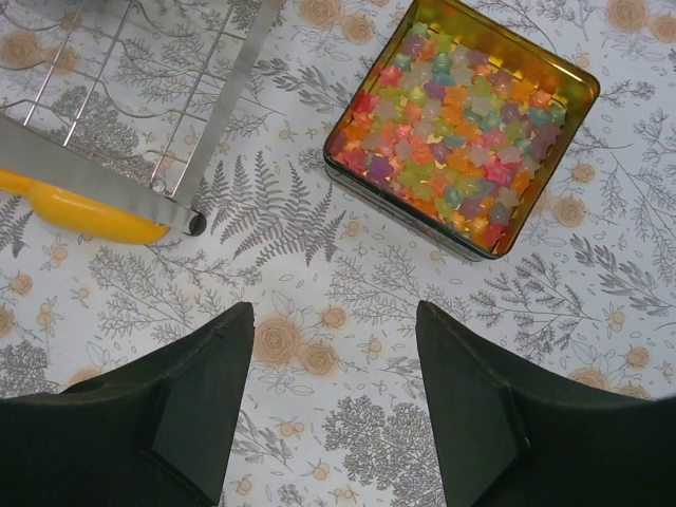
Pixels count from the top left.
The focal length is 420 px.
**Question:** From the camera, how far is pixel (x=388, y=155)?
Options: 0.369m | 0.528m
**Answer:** 0.369m

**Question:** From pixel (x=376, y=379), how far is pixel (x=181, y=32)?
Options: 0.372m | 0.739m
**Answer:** 0.372m

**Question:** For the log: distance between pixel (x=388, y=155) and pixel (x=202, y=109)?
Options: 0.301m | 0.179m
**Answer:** 0.179m

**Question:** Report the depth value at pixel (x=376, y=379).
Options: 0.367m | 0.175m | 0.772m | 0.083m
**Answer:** 0.367m

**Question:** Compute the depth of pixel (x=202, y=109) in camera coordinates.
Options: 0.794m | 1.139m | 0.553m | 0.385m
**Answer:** 0.385m

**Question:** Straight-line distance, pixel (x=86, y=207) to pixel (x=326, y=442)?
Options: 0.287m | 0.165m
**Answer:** 0.287m

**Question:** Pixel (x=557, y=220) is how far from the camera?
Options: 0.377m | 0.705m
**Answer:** 0.377m

